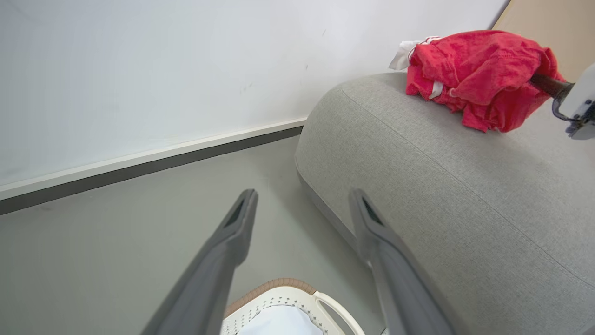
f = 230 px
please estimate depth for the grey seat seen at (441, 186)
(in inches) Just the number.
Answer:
13.2
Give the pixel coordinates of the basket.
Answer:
(288, 298)
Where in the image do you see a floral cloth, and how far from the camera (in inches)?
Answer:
Floral cloth not visible
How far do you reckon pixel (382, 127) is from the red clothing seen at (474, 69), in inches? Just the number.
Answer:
6.2
